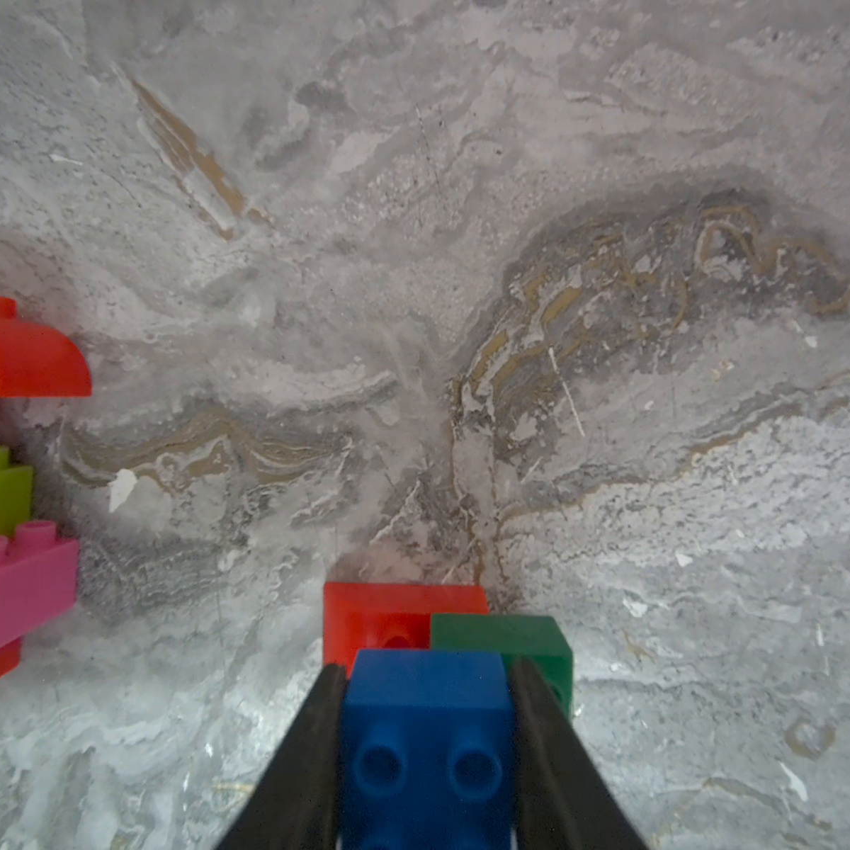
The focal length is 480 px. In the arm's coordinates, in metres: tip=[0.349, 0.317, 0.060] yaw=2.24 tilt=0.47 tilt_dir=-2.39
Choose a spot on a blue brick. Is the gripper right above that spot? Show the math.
Blue brick: pixel (426, 713)
Going straight down, the gripper lands at: (434, 689)
Error right in the picture ≈ 0.000 m
Error up in the picture ≈ 0.006 m, ignoring height (the point only appears below the landing spot because of the viewpoint)
Picture right, in the arm's axes = (cos(yaw), sin(yaw)) = (cos(2.24), sin(2.24)) = (-0.620, 0.784)
Picture up, in the arm's axes = (-sin(yaw), cos(yaw)) = (-0.784, -0.620)
Move = error right * picture right + error up * picture up = 0.000 * (-0.620, 0.784) + 0.006 * (-0.784, -0.620) = (-0.005, -0.004) m
New position = tip + move = (0.349, 0.317) + (-0.005, -0.004) = (0.344, 0.313) m
Length of the move = sqrt((-0.005)^2 + (-0.004)^2) = 0.006 m
Lined up (within 0.02 m)? 0.006 < 0.02, so yes
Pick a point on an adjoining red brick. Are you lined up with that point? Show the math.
Adjoining red brick: pixel (387, 611)
Going straight down, the gripper lands at: (434, 689)
Error right in the picture ≈ -0.013 m
Error up in the picture ≈ 0.003 m
Picture right, in the arm's axes = (cos(yaw), sin(yaw)) = (cos(2.24), sin(2.24)) = (-0.620, 0.784)
Picture up, in the arm's axes = (-sin(yaw), cos(yaw)) = (-0.784, -0.620)
Move = error right * picture right + error up * picture up = -0.013 * (-0.620, 0.784) + 0.003 * (-0.784, -0.620) = (0.006, -0.012) m
New position = tip + move = (0.349, 0.317) + (0.006, -0.012) = (0.355, 0.305) m
Length of the move = sqrt(0.006^2 + (-0.012)^2) = 0.013 m
Lined up (within 0.02 m)? 0.013 < 0.02, so yes
